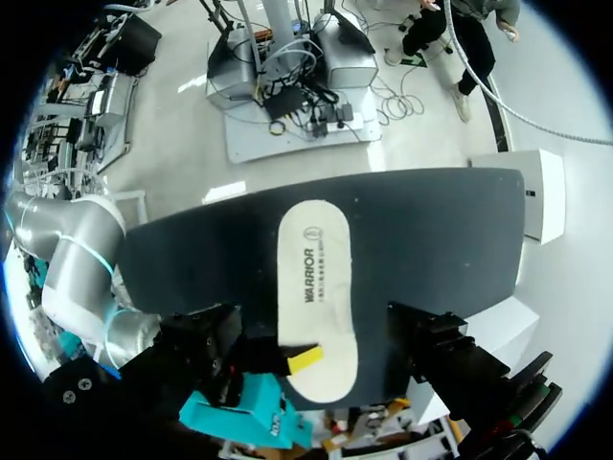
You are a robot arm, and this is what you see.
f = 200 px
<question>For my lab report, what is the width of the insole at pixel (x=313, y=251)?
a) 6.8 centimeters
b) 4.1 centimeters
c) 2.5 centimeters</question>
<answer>a) 6.8 centimeters</answer>
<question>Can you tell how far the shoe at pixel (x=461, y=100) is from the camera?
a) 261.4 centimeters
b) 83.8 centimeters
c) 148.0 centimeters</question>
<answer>b) 83.8 centimeters</answer>
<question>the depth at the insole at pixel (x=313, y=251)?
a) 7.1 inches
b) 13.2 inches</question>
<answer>a) 7.1 inches</answer>
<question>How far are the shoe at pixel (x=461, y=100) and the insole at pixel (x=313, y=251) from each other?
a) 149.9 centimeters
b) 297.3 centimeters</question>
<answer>a) 149.9 centimeters</answer>
